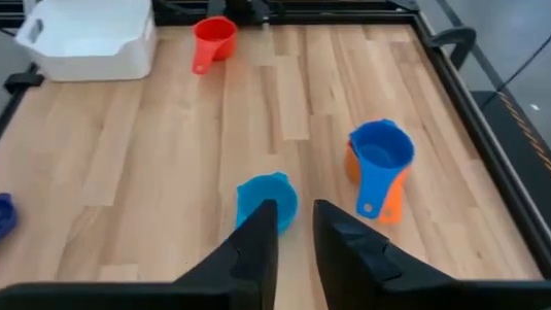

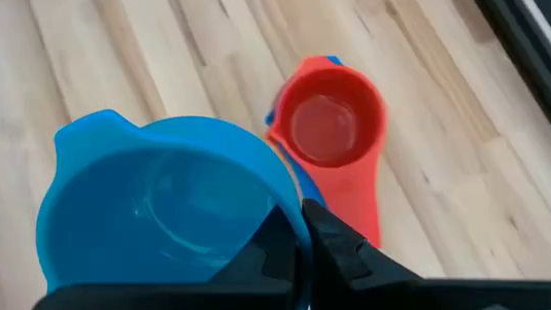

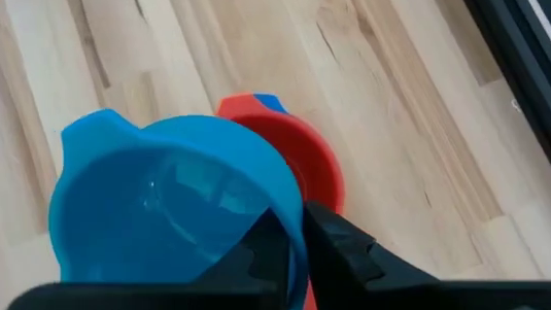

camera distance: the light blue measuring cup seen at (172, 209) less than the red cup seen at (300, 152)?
Yep
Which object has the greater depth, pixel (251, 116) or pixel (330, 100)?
Pixel (330, 100)
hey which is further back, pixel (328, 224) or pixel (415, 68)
Pixel (415, 68)
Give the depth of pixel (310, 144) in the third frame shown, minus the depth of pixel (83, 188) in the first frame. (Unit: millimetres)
-286 mm
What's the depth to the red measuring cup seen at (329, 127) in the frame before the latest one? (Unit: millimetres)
273 mm
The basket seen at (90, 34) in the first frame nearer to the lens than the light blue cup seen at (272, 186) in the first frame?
Nope
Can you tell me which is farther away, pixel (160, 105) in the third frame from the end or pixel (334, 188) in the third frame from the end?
Pixel (160, 105) in the third frame from the end
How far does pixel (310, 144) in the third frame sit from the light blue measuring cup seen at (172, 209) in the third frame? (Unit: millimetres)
70 mm
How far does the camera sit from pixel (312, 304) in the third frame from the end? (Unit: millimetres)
370 mm
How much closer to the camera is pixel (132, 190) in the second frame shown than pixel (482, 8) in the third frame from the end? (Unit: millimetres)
2277 mm
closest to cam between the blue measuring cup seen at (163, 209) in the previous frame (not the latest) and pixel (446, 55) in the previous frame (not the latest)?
The blue measuring cup seen at (163, 209) in the previous frame (not the latest)
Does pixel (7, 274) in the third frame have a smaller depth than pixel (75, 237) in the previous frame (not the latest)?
Nope
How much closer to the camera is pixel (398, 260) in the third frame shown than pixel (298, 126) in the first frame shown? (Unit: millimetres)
459 mm
